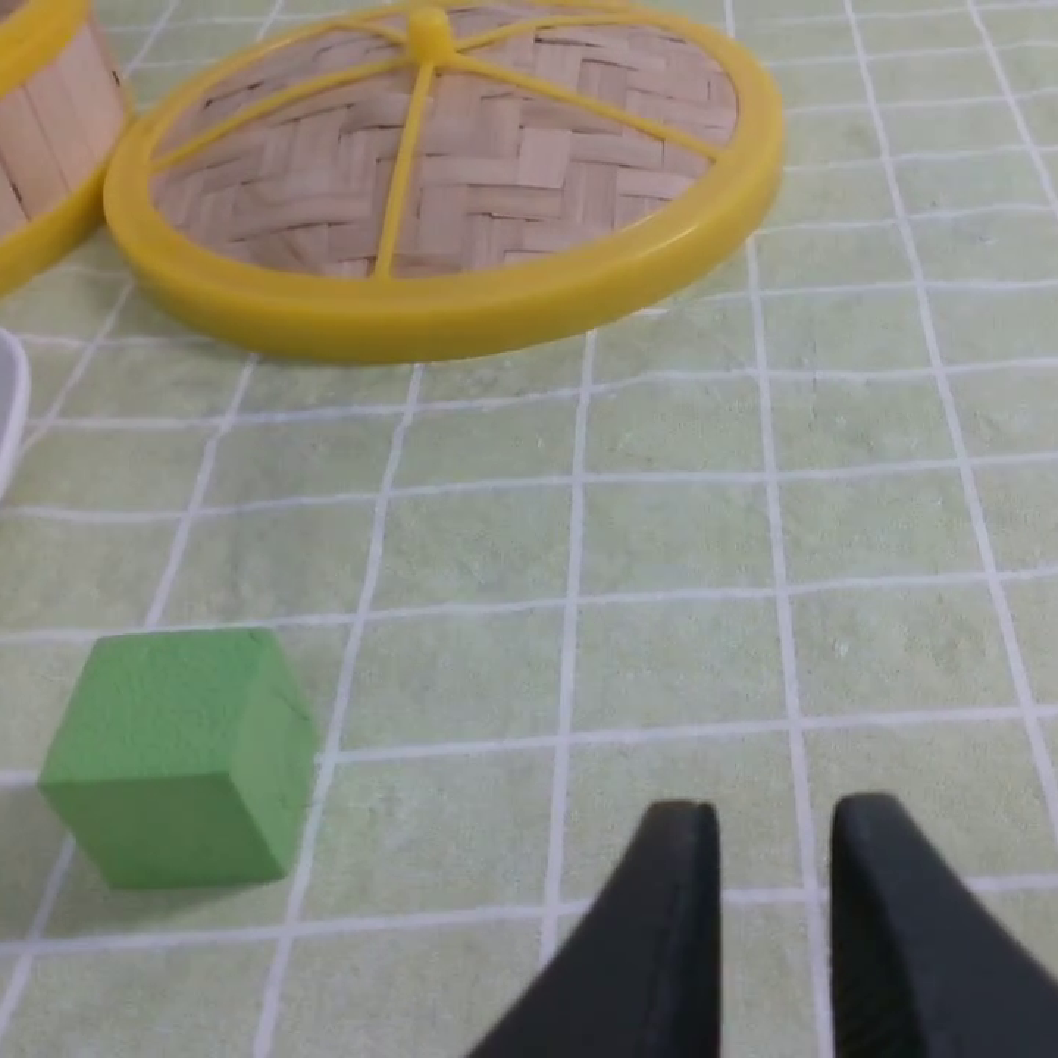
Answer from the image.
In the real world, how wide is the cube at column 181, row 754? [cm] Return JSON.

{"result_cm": 5.1}

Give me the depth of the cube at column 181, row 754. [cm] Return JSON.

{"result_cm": 23.4}

